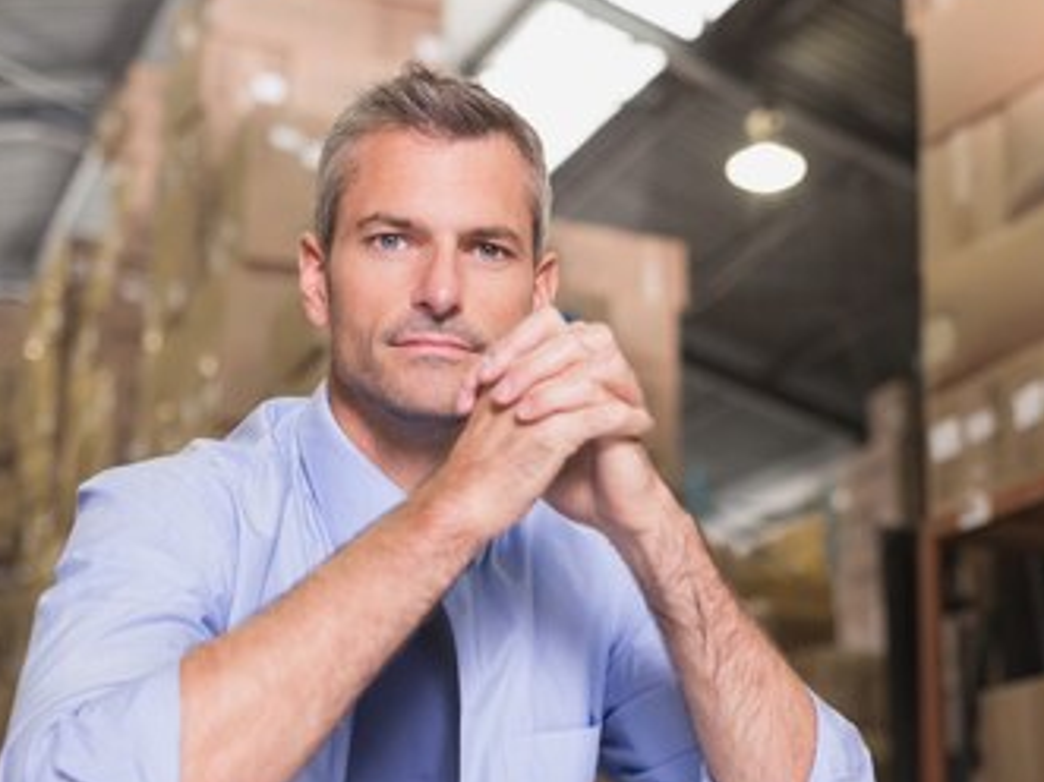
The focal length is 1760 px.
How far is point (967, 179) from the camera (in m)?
2.98
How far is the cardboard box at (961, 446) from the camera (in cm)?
292.4
